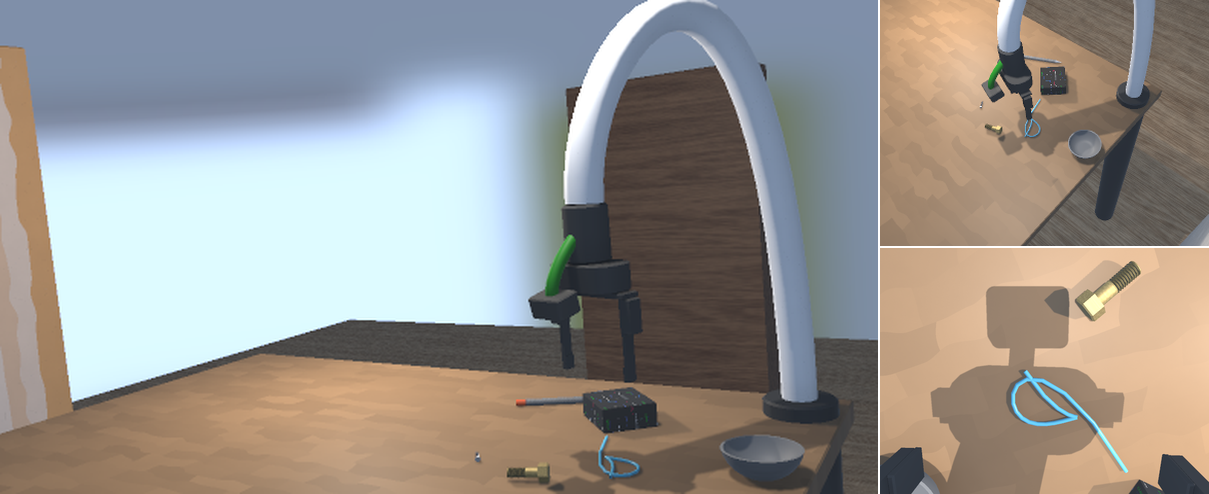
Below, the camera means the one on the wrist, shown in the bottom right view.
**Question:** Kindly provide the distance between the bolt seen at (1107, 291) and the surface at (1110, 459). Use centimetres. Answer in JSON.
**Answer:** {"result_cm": 14.6}

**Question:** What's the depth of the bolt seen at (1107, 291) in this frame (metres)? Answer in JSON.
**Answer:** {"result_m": 0.161}

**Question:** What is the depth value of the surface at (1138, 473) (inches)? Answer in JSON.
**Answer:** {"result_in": 8.4}

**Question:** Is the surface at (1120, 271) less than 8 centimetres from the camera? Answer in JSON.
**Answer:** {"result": false}

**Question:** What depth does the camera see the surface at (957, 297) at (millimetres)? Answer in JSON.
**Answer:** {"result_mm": 177}

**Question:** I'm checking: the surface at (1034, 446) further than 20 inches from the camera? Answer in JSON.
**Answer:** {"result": false}

